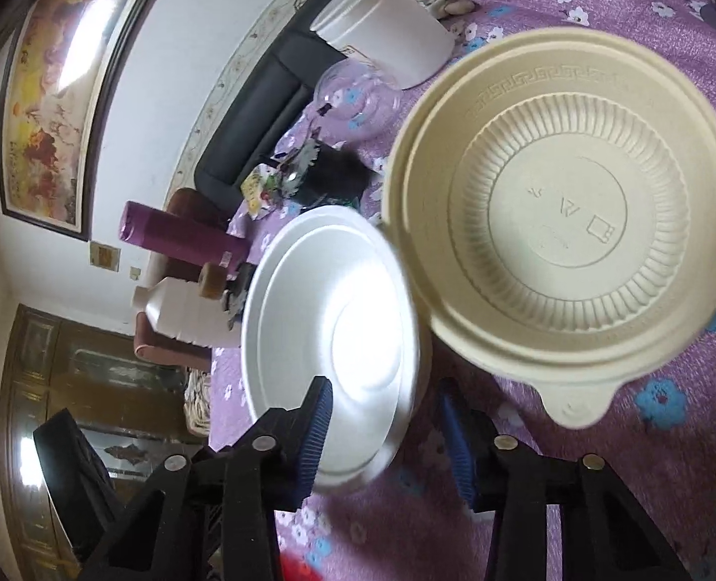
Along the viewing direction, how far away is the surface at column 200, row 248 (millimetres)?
415
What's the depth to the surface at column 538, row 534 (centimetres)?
4
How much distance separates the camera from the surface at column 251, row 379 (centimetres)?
20
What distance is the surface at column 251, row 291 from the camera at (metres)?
0.20
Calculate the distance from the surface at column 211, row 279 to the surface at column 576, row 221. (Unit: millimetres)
270
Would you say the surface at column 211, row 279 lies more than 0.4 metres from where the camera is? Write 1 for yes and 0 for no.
0
